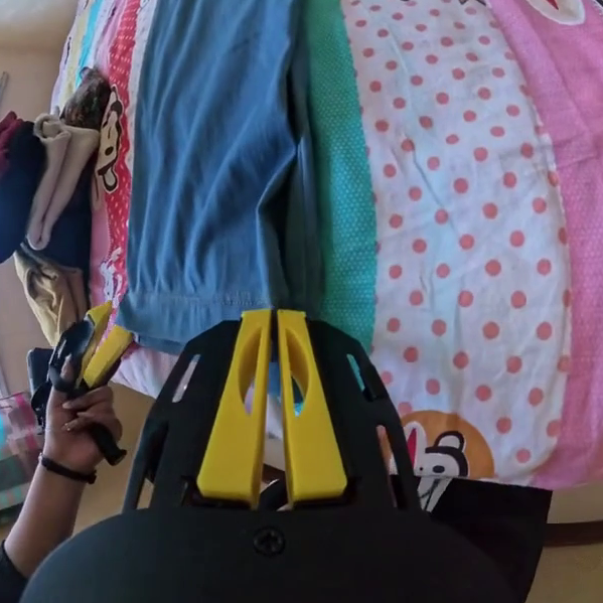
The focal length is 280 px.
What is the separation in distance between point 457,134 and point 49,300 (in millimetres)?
575

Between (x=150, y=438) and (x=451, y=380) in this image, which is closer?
(x=150, y=438)

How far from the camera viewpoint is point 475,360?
113mm

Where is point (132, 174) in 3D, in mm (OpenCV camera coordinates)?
(-198, -158, 282)

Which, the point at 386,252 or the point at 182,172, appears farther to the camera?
the point at 182,172

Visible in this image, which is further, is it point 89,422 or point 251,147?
point 89,422

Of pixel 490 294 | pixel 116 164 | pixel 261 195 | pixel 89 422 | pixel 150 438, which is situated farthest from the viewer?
pixel 116 164

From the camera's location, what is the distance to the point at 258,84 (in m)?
0.165

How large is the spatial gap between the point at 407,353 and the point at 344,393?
0.211 feet

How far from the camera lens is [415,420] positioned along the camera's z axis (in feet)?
0.412

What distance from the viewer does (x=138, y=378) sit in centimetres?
32.7

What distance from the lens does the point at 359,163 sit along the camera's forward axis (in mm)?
145

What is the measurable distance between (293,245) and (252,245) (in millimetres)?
31

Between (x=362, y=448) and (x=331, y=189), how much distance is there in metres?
0.133

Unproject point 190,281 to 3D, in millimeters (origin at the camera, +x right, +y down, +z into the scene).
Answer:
(-87, -17, 210)

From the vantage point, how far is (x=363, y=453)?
0.065 metres

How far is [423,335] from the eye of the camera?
0.129 metres

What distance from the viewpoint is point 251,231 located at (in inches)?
6.98

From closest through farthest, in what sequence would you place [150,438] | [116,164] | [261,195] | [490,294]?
1. [150,438]
2. [490,294]
3. [261,195]
4. [116,164]

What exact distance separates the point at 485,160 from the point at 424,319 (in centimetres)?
8.4

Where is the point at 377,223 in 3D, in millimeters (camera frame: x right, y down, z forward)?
(40, -41, 145)

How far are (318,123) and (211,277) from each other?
0.412 ft

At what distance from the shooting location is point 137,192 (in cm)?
25.5
